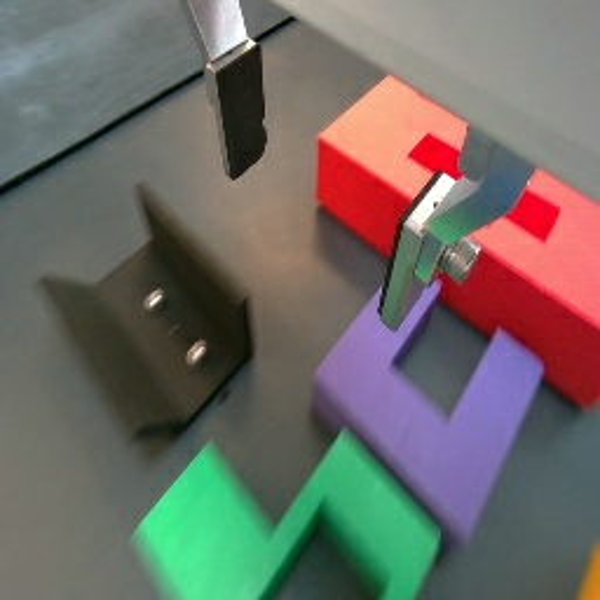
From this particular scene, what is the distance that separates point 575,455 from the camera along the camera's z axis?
0.224 metres

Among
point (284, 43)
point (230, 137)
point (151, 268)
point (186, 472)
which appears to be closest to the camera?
point (230, 137)

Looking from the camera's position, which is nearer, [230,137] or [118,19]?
[230,137]

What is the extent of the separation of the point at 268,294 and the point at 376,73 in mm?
287

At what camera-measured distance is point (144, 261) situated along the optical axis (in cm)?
29.1

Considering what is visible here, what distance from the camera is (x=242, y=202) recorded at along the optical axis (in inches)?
13.12

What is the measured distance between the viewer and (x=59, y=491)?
214mm

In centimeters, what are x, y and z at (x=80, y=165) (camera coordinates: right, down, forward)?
(-21.1, -10.0, 36.0)

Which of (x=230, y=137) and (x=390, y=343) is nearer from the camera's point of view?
(x=230, y=137)

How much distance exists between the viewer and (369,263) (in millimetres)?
299

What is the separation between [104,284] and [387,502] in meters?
0.232

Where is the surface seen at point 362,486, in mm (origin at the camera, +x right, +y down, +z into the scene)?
(35, 72, 186)

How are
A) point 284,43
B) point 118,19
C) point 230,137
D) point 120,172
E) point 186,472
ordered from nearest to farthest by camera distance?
point 230,137
point 186,472
point 120,172
point 118,19
point 284,43

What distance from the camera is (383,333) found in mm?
230

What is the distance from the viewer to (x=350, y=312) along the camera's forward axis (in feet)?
0.902

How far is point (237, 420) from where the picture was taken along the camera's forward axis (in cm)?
23.5

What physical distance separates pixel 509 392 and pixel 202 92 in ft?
1.260

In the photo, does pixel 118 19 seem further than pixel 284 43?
No

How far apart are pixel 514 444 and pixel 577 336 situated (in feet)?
0.201

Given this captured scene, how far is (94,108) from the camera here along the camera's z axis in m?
0.376

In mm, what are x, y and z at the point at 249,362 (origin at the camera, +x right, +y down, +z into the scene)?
(-30, 33, 255)

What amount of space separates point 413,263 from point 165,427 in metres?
0.162

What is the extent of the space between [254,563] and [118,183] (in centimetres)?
29.0
